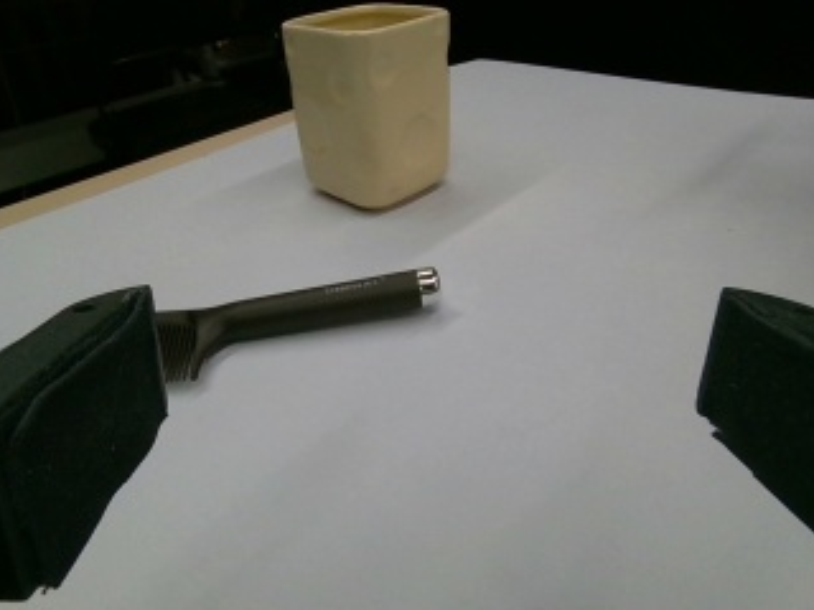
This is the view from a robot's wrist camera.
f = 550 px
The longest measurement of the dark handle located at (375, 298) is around 100mm.
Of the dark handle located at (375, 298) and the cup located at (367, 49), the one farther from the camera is the cup.
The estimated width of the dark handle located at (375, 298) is 19mm.
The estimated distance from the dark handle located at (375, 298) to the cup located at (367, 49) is 141mm.
